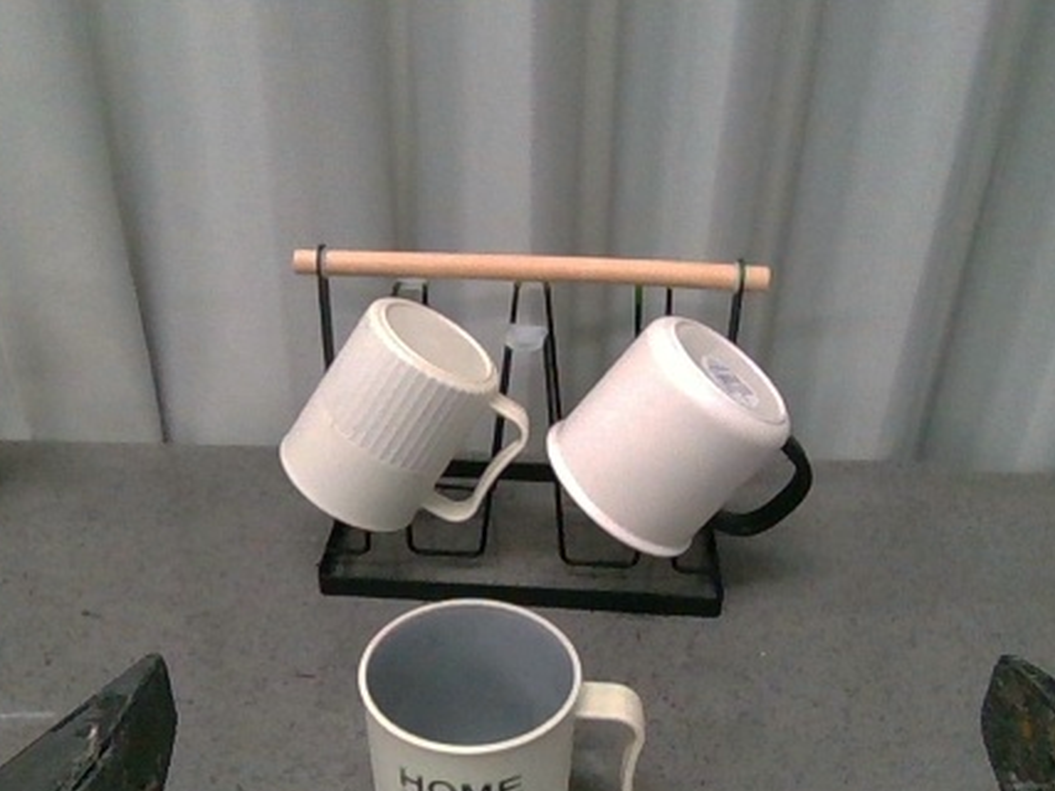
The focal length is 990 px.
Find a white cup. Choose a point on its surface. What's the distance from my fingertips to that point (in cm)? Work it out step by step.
Where the fingertips would meet: pixel (555, 680), depth ≈ 10.0 cm
White cup: pixel (381, 428), depth ≈ 48.3 cm
Forward = object depth − fingertip depth = 48.3 − 10.0 = 38.3 cm
Right of the fingertips ≈ -5.5 cm
Down from the fingertips ≈ -3.7 cm
Total distance = √(forward² + right² + down²) = √(38.3² + (-5.5)² + (-3.7)²) = 38.9 cm
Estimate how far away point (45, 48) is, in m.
0.563
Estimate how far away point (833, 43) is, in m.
0.593
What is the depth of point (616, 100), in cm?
61.6
